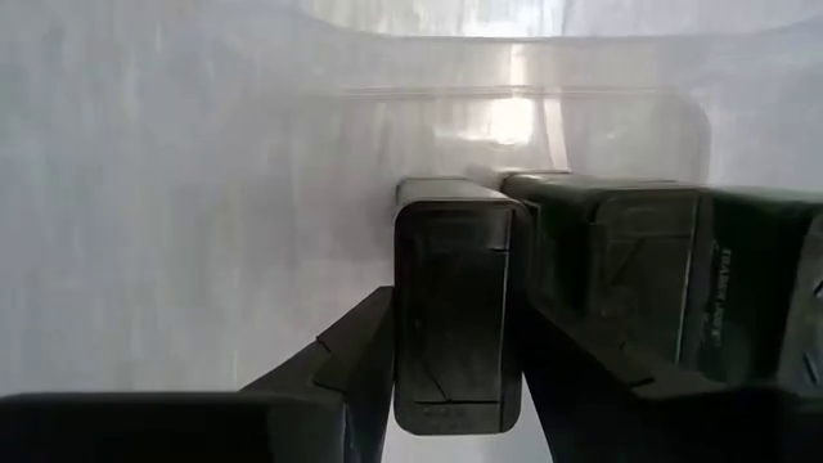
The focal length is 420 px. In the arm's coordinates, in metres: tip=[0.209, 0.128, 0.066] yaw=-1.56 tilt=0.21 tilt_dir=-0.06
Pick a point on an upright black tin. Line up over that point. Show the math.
Upright black tin: at (458, 302)
Where the gripper would land: (453, 304)
Gap right in the image ≈ 0.000 m
Gap up in the image ≈ 0.005 m
Image right, in the arm's axes = (cos(yaw), sin(yaw)) = (cos(-1.56), sin(-1.56)) = (0.011, -1.000)
Image up, in the arm's axes = (-sin(yaw), cos(yaw)) = (1.000, 0.011)
Move = gap right × image right + gap up × image up = 0.000 × (0.011, -1.000) + 0.005 × (1.000, 0.011) = (0.005, 0.000) m
New position = tip + move = (0.209, 0.128) + (0.005, 0.000) = (0.214, 0.128) m
Length of the move = √(0.005² + 0.000²) = 0.005 m
Lined up to begin with (within 0.02 m)? 0.005 < 0.02, so yes
